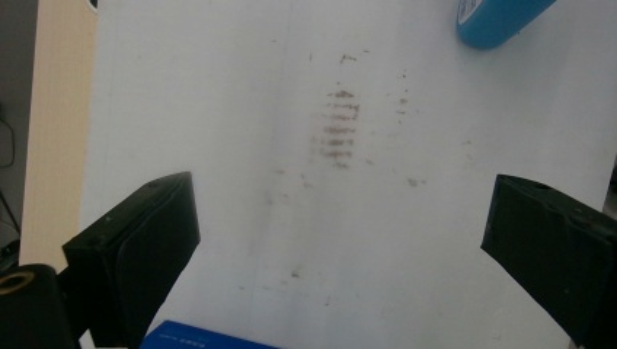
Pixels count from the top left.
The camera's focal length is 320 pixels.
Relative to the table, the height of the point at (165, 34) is 0.0 cm.
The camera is 30.1 cm above the table.
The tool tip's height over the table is 18.8 cm.
